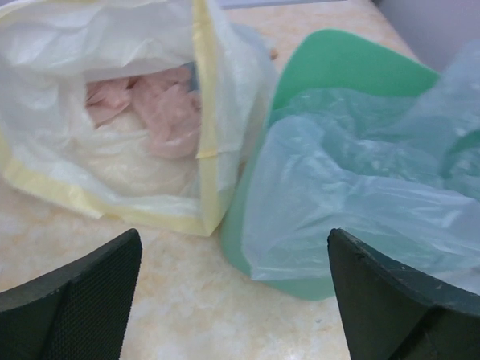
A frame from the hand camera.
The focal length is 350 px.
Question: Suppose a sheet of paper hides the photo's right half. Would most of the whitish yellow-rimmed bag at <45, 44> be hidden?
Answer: No

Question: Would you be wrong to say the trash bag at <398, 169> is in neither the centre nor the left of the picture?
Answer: No

